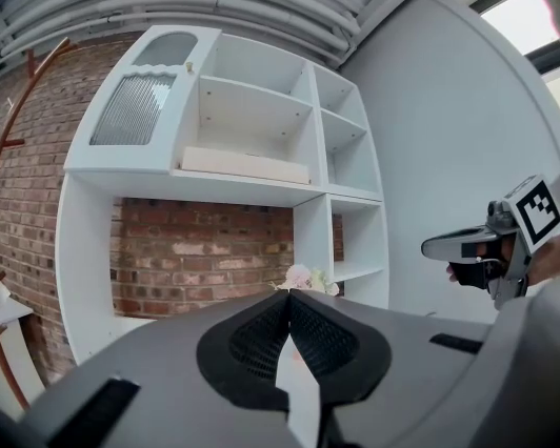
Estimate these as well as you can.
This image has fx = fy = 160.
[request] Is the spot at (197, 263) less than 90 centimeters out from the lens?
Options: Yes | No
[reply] Yes
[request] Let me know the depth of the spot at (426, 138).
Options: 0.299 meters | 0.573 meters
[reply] 0.573 meters
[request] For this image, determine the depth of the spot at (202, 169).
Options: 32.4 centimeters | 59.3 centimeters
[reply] 32.4 centimeters
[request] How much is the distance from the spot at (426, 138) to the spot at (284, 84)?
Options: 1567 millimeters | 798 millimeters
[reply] 798 millimeters
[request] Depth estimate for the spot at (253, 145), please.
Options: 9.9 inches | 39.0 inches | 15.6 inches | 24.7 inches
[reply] 24.7 inches
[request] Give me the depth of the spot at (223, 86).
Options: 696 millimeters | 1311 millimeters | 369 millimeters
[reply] 369 millimeters
